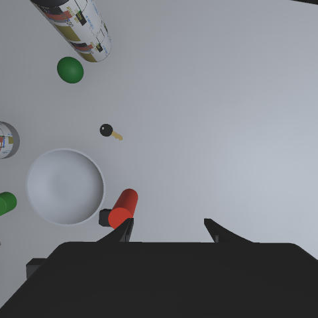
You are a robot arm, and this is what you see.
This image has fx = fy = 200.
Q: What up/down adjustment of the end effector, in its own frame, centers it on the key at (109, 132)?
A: That's 7cm up, gripper frame.
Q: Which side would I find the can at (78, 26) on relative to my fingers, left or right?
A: It's left for the can at (78, 26).
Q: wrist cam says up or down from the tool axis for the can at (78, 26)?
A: Up in the wrist-cam view.
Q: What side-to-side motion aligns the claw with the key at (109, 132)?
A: Probably 8cm to the left.
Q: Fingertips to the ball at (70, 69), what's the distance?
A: roughly 24cm
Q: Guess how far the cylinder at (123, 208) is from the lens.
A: Maybe 23cm.
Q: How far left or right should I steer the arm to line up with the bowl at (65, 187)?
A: 15cm to the left.
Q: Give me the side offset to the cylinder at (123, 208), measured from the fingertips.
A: 5cm to the left, more or less.
